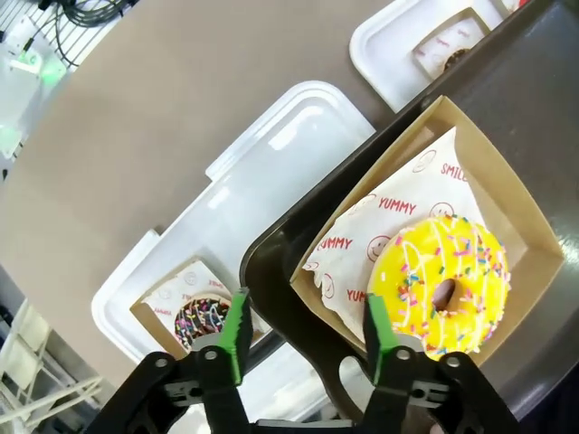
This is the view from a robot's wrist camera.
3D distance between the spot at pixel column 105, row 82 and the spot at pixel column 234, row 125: 195 mm
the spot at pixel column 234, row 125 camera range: 383 mm
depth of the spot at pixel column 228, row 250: 409 mm
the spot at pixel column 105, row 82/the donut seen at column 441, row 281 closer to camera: the donut seen at column 441, row 281
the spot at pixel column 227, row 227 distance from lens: 403 mm
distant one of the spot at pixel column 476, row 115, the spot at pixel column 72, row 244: the spot at pixel column 72, row 244
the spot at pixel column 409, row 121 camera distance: 170 mm
